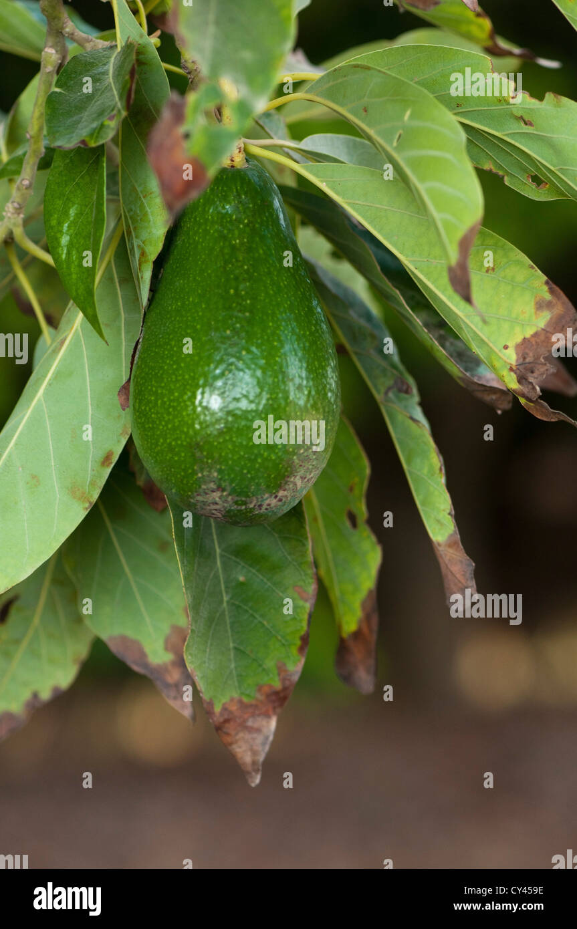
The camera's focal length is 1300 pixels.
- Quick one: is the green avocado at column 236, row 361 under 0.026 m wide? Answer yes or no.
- no
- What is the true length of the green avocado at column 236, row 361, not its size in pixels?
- 0.116 m
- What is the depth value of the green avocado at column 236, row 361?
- 0.415 m
